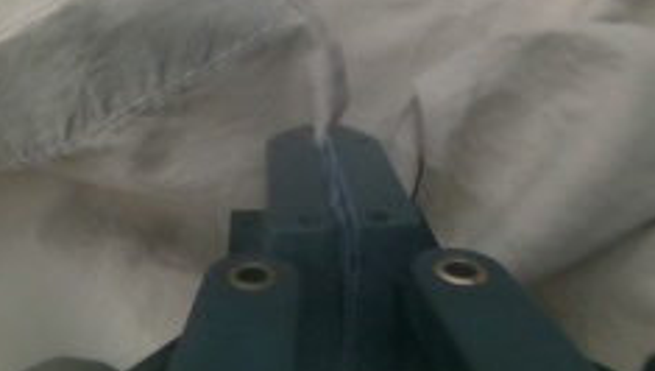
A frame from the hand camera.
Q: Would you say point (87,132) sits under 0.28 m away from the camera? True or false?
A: True
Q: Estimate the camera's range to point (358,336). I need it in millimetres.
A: 85 mm
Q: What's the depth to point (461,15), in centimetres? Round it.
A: 18 cm
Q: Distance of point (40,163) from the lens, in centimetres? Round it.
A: 16 cm
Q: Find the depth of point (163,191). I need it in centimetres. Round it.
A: 15 cm
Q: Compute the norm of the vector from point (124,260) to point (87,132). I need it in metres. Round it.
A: 0.04 m
